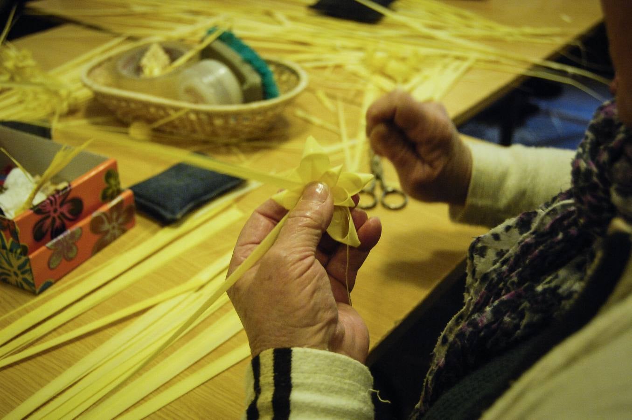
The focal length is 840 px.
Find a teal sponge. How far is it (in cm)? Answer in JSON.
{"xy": [251, 61], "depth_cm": 96.2}
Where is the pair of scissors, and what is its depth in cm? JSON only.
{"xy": [384, 188], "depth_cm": 87.4}
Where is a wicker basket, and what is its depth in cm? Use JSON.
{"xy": [199, 113], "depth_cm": 90.7}
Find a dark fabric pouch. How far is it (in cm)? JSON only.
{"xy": [180, 191], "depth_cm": 84.0}
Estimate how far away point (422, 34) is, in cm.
127.0
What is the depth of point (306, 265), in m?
0.63
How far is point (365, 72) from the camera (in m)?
1.13
